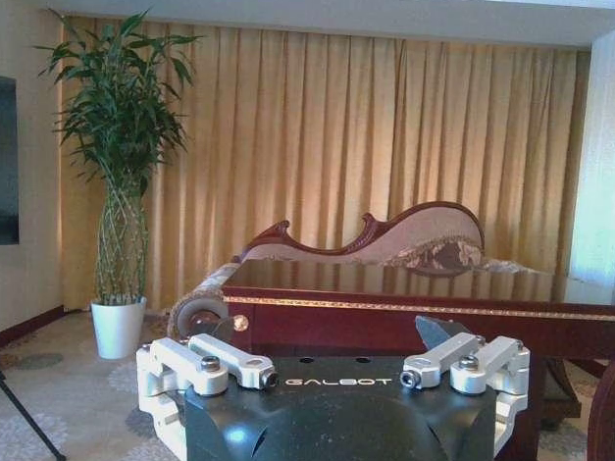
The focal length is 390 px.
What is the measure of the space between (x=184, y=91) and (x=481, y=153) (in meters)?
2.428

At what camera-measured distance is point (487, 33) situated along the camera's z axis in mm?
2769

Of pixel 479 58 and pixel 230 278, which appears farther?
pixel 479 58

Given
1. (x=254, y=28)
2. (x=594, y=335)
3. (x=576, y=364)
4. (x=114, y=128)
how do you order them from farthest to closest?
1. (x=254, y=28)
2. (x=576, y=364)
3. (x=114, y=128)
4. (x=594, y=335)

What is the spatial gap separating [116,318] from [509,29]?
3.245 metres

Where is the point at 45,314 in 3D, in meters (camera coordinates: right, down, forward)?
(-1.996, 0.640, 2.913)

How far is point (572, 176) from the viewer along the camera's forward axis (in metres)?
3.179

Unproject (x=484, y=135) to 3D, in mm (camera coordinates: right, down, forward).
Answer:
(1444, -775, 3159)

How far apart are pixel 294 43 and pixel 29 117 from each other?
6.524 feet

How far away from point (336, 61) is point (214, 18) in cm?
97.1

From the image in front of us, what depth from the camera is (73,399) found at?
1913 millimetres

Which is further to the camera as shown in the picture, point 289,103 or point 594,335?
point 289,103

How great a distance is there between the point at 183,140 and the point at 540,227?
3.023m

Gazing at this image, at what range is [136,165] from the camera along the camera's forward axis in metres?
2.411

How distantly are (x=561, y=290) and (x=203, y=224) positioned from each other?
99.60 inches

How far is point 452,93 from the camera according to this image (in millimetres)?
3141

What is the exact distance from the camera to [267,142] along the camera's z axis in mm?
3087

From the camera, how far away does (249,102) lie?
3.062 metres

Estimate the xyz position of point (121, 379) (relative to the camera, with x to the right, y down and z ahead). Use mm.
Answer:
(-1045, 834, 2143)

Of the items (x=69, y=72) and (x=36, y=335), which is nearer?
(x=69, y=72)

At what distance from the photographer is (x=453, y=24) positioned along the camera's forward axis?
265.7cm

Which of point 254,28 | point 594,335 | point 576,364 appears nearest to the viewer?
point 594,335

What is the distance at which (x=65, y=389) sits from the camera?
2004 millimetres
